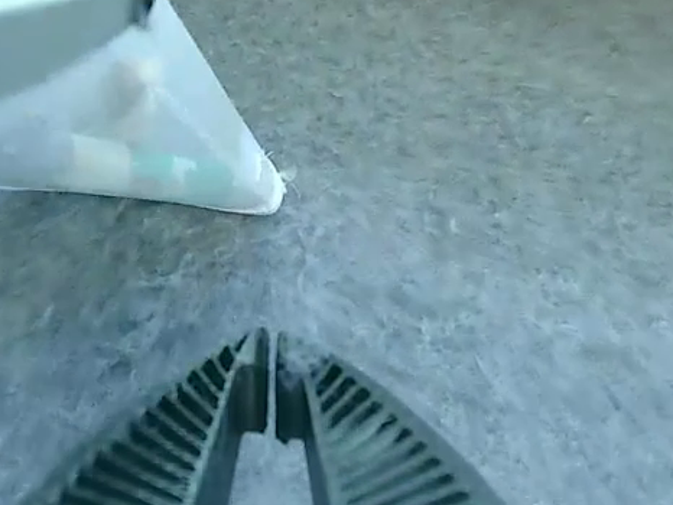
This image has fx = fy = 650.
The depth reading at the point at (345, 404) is 11 cm.
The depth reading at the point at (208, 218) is 29 cm.
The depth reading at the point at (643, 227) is 30 cm.
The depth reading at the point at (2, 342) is 25 cm.
